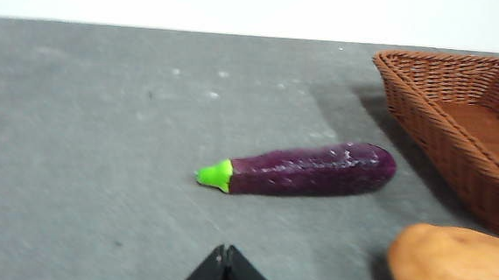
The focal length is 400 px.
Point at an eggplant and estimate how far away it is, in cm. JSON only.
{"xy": [312, 170], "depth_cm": 32.3}
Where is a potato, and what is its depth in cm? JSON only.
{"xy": [448, 278], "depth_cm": 21.9}
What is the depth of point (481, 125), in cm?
48.5
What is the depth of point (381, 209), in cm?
34.1
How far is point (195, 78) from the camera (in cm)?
53.3
